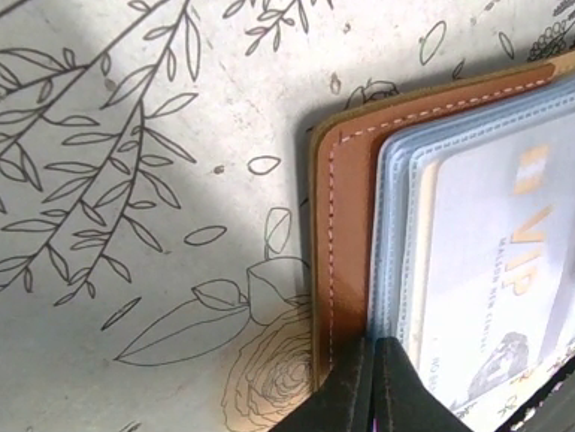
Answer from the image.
The range from the camera to the spot at (x=490, y=413) is 8.4 inches.
The distance between the lens and the spot at (x=536, y=401) is 9.2 inches.
Along the camera's viewing axis, the spot at (x=124, y=365) is 4.6 inches out.
Compared with the spot at (x=268, y=20), the spot at (x=490, y=24) is farther from the lens by 1.0 inches.
distance from the spot at (x=536, y=401) to the spot at (x=490, y=413) is roughly 1.3 inches
The distance between the camera and the spot at (x=536, y=44) comes out to 5.4 inches.
